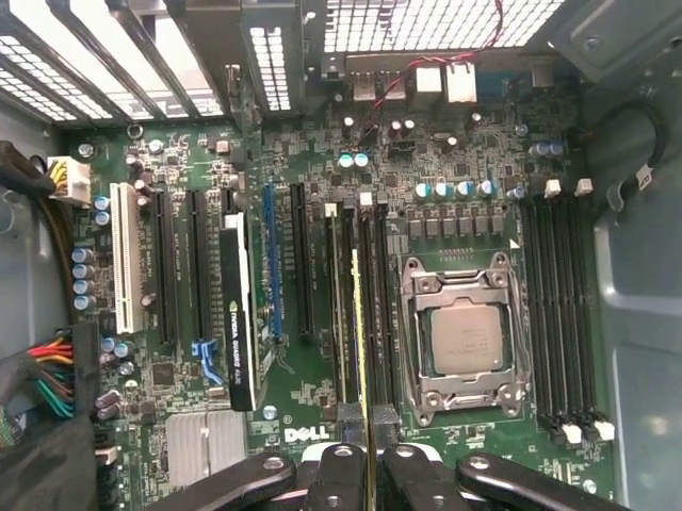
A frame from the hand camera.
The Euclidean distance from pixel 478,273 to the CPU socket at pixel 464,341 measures 43 millimeters.
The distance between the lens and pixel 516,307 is 260 millimeters.
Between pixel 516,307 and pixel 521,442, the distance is 85 millimeters.
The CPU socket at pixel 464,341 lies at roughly 255 millimeters from the camera.
